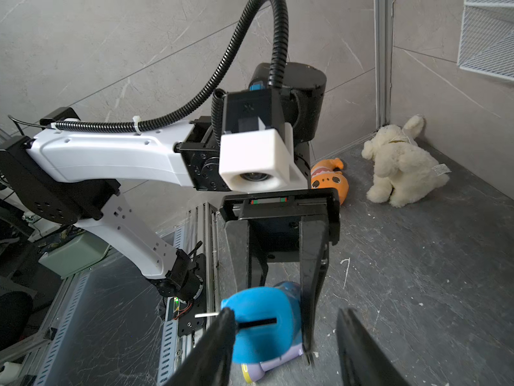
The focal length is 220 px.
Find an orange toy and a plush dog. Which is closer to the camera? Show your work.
Orange toy: pixel (326, 179), depth ≈ 56.2 cm
Plush dog: pixel (405, 164), depth ≈ 48.7 cm
Comparison: 48.7 < 56.2
Answer: plush dog
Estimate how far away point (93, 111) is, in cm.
55.9
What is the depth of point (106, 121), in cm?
57.9
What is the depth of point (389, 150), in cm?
52.6
